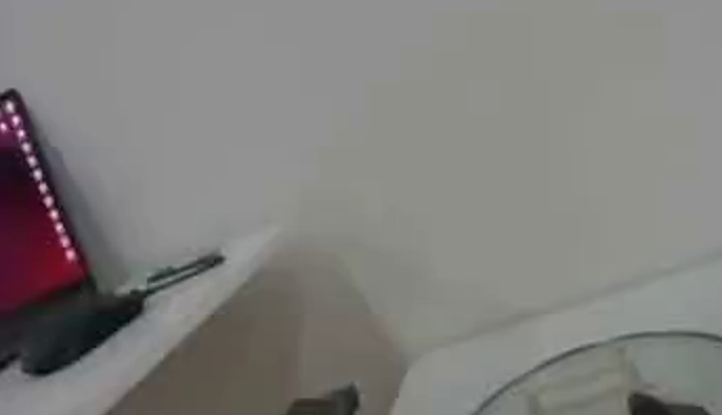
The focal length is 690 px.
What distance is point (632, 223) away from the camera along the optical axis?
2.284ft

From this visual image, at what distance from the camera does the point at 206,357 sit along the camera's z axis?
89.9 cm

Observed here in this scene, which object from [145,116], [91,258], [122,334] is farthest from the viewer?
[91,258]

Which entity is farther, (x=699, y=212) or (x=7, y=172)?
(x=7, y=172)

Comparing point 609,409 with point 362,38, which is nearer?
point 609,409

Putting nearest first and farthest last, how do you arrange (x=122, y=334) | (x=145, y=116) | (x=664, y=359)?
1. (x=664, y=359)
2. (x=122, y=334)
3. (x=145, y=116)

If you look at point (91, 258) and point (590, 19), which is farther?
point (91, 258)

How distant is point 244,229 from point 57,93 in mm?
257

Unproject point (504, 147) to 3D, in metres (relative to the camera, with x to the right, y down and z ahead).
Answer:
(0.152, -0.062, 0.713)

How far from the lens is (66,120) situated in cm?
84.6

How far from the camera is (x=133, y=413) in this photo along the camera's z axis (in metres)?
0.957

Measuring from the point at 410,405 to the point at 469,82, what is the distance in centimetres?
33.7

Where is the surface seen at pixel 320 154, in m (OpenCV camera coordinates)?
(-0.041, -0.058, 0.774)

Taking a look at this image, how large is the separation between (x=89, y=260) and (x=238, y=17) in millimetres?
358

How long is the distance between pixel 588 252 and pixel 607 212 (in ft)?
0.161

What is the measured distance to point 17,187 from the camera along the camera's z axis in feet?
2.817

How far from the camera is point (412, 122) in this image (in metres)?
0.734

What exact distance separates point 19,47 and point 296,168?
338 millimetres

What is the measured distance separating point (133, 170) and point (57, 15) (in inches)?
7.17

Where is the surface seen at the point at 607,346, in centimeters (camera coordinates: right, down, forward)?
(23.1, 13.0, 61.8)

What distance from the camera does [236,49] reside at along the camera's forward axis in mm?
765

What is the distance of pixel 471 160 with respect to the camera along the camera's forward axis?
2.386 feet

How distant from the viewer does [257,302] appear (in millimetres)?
854
